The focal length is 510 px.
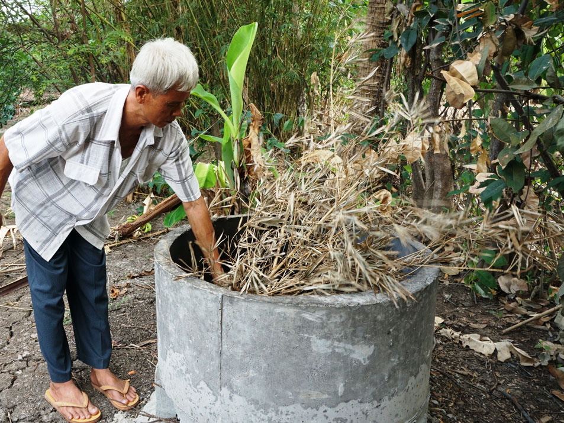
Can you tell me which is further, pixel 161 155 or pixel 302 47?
pixel 302 47

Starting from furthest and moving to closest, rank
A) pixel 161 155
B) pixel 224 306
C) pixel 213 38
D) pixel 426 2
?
pixel 213 38 > pixel 426 2 > pixel 161 155 > pixel 224 306

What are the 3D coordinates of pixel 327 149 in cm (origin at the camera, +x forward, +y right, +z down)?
(174, 16, -21)

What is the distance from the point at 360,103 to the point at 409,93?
0.74 metres

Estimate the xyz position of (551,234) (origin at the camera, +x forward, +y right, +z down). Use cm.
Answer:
(146, 77, 7)

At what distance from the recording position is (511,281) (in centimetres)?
254

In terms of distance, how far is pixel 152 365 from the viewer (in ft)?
6.74

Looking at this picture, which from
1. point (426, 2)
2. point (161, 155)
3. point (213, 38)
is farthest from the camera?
point (213, 38)

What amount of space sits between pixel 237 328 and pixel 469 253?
63 cm

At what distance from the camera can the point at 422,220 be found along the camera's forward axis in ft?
4.58

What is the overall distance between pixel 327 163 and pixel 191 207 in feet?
1.51

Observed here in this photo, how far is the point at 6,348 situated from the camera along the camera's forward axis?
213cm

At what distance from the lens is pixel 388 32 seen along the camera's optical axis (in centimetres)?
224

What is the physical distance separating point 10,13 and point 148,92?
299 centimetres

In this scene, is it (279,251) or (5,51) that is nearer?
(279,251)

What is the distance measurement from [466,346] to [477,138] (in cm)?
95

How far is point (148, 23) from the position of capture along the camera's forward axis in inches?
139

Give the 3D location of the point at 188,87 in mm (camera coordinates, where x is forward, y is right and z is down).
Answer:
(1377, -253, -336)

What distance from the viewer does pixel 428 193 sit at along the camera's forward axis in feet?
8.92

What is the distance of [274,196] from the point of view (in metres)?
1.58

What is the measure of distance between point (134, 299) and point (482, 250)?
1.66m

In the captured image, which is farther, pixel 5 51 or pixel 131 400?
pixel 5 51

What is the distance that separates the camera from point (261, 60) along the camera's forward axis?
3206 mm
